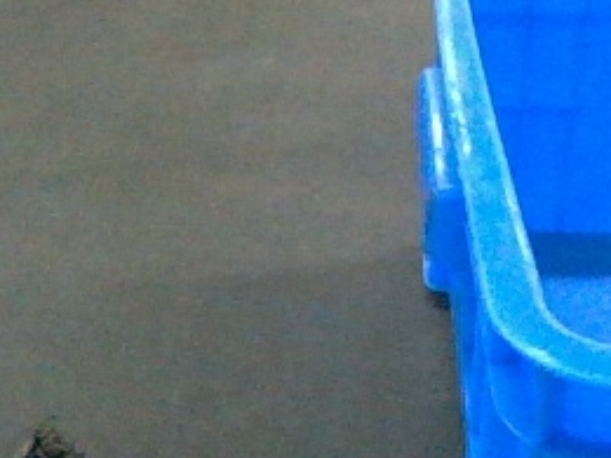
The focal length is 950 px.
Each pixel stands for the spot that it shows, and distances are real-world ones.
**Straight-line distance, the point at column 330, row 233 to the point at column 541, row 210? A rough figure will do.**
roughly 0.13 m

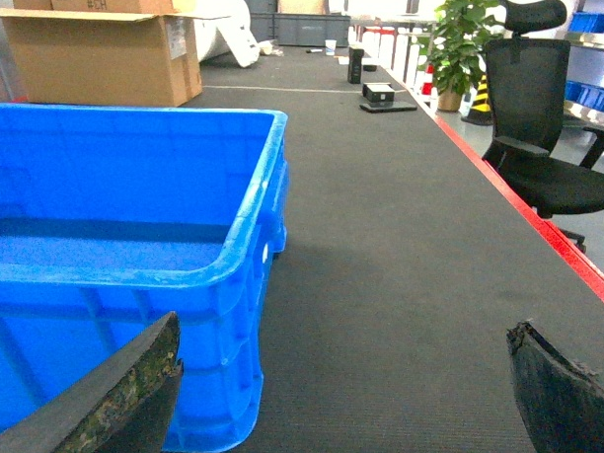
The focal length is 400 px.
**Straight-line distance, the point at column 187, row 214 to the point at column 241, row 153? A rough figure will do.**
roughly 0.12 m

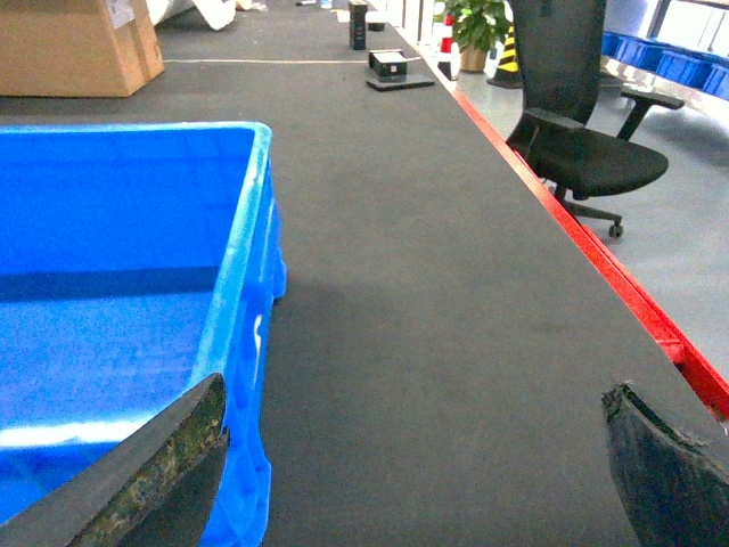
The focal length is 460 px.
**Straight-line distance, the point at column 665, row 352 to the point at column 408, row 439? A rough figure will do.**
roughly 0.29 m

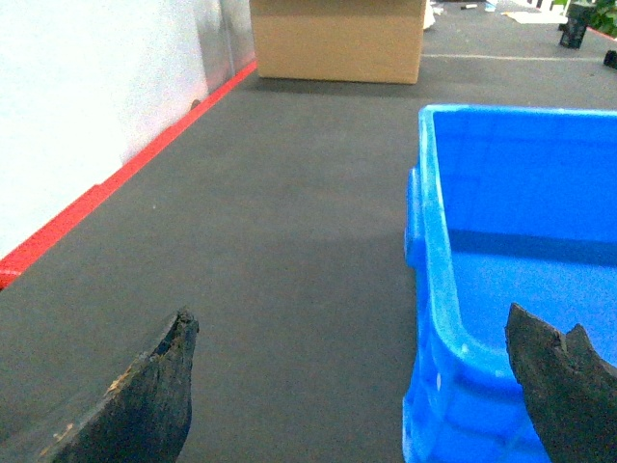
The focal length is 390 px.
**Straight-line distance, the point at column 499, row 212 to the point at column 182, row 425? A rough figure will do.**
roughly 0.47 m

